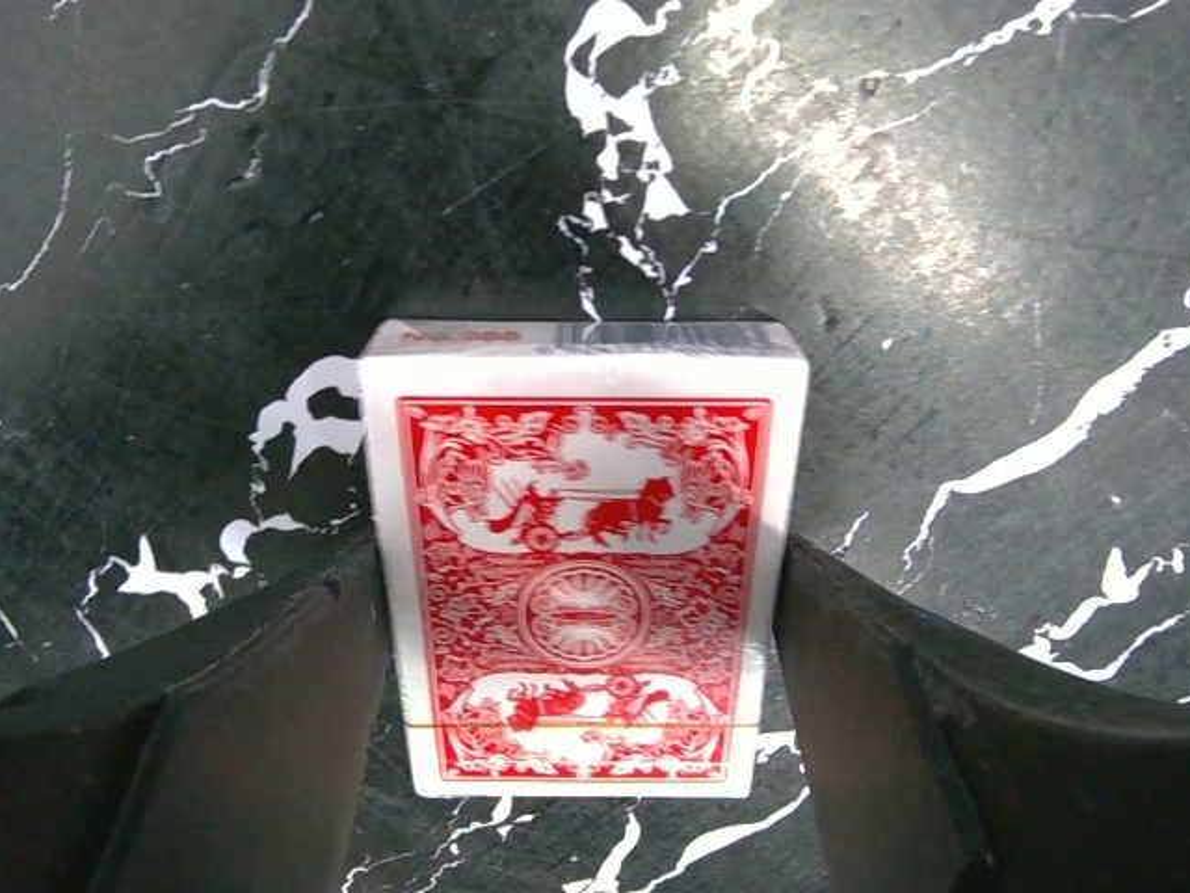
Edge to edge, the red deck at pixel (581, 540) spans six centimetres.
